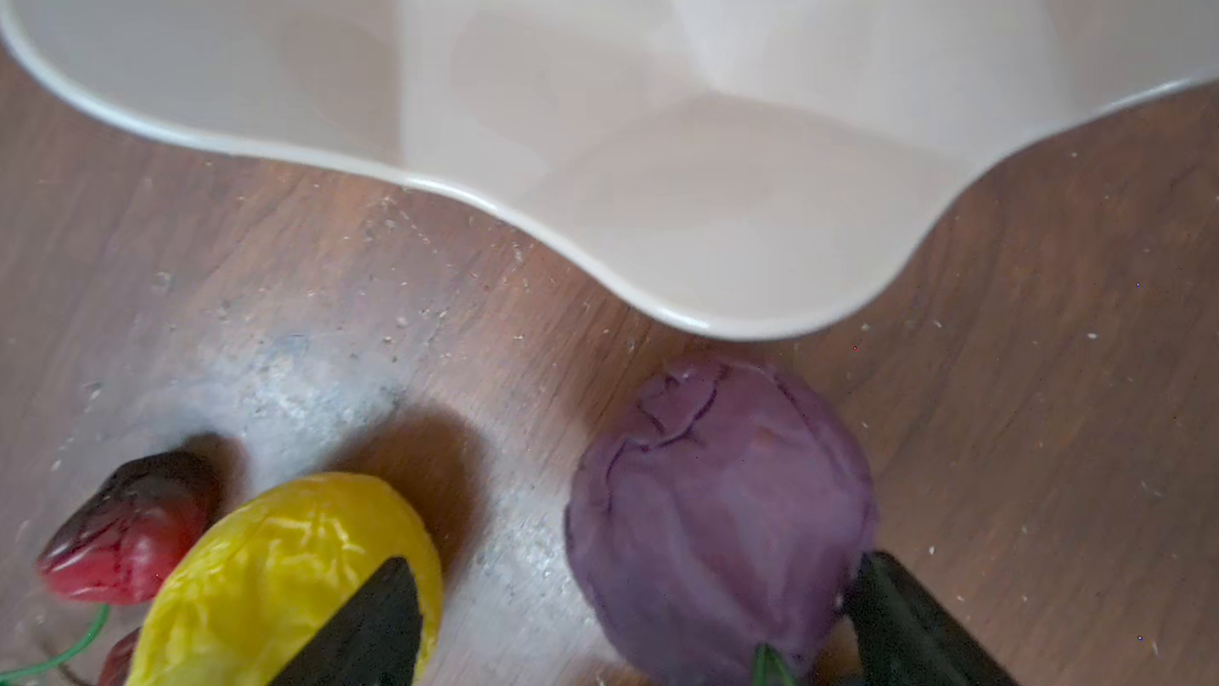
[request] Compared to 9cm, is the purple fruit at 721,516 wider? Write 1 for yes and 0 for no.
[reply] 0
[request] At what distance from the camera does the purple fruit at 721,516 appear (centimeters)?
[reply] 9.5cm
